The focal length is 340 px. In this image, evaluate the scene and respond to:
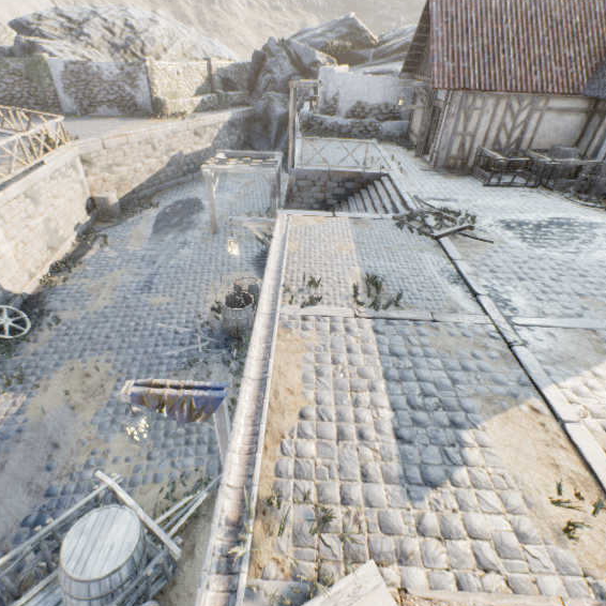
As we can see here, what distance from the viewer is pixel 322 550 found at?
3371 millimetres

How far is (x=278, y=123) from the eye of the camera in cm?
2489

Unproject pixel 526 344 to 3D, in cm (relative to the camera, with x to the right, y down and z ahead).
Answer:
(376, 69, 588)

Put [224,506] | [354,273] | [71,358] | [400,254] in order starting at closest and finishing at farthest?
1. [224,506]
2. [354,273]
3. [400,254]
4. [71,358]

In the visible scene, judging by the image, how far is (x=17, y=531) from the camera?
20.2 ft

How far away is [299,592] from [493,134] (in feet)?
51.3

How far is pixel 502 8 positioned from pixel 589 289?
1227 cm

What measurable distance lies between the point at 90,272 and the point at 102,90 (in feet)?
50.1

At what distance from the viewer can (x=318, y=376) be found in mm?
5102

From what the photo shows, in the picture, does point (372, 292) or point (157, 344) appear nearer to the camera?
point (372, 292)

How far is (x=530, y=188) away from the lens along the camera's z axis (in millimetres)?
12783

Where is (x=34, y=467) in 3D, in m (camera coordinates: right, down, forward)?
(-5.55, 3.39, 7.07)

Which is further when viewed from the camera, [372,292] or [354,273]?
[354,273]

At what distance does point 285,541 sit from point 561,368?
485cm

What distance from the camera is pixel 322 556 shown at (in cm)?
328

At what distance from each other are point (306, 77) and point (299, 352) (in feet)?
88.5

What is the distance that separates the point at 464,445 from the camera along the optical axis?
432 centimetres

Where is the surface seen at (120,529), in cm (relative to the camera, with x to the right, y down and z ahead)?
(-250, 309, 474)

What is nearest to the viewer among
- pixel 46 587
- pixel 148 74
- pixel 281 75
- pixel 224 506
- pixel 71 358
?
pixel 224 506

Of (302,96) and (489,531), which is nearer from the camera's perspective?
(489,531)

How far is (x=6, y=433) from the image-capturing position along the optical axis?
763 centimetres

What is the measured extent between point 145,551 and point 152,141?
19.7 m

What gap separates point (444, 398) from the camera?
4.89 metres
